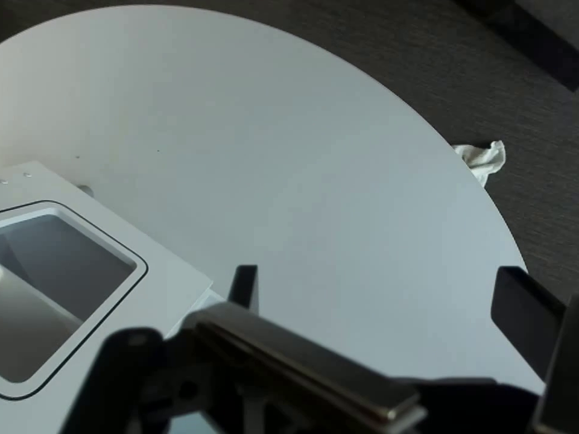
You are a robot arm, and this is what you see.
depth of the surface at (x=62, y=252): 44.2 centimeters
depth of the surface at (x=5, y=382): 30.1 centimeters
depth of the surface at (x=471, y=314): 52.8 centimeters
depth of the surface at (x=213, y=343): 10.5 centimeters
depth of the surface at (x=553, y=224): 117.9 centimeters
